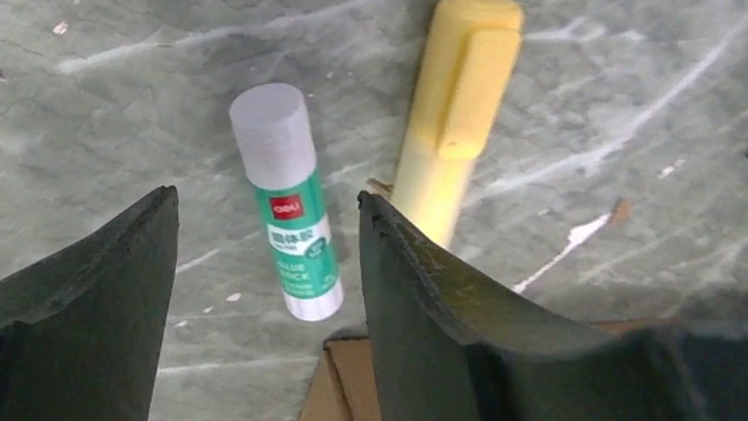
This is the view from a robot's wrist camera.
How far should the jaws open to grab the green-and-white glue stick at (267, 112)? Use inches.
0.7 in
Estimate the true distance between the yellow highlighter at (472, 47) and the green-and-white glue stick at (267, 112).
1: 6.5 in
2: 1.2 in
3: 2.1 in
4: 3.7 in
3
